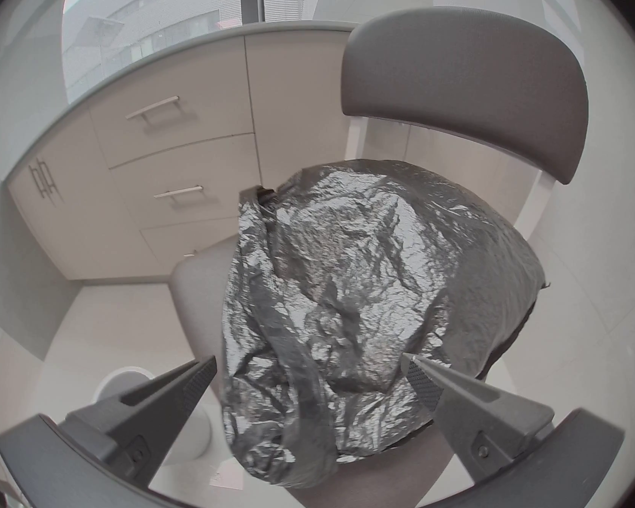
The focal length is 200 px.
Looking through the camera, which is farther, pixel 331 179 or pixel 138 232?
pixel 138 232

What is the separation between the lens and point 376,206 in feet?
0.567

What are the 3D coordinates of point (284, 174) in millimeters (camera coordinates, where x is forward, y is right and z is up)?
(469, -80, 199)

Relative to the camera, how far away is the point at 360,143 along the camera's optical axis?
35.7cm

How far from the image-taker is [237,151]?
411 millimetres

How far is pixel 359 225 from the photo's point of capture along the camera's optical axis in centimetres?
17.3

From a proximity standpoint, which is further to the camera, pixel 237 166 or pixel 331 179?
pixel 237 166

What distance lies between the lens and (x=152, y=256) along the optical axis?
574mm

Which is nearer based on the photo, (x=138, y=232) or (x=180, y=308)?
(x=180, y=308)

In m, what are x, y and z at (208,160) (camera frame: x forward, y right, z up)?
(0.412, -0.262, 0.230)

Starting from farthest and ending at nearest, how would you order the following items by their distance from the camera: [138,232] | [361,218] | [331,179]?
[138,232] > [331,179] > [361,218]

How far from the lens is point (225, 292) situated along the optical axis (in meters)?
0.188

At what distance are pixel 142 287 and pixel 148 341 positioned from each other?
31.6 centimetres

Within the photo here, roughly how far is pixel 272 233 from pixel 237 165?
1.074ft

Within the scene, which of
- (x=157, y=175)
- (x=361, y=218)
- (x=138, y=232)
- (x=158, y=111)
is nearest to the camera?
(x=361, y=218)

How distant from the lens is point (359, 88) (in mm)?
276

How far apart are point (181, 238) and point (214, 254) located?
43.1 cm

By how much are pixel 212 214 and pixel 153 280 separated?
55.1 centimetres

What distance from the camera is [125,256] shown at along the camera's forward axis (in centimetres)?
55.1

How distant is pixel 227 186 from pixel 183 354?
0.560 metres

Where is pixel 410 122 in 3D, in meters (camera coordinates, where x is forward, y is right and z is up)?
(0.266, 0.151, 0.209)

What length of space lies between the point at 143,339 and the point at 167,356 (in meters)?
0.146

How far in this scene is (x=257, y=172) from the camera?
453 mm
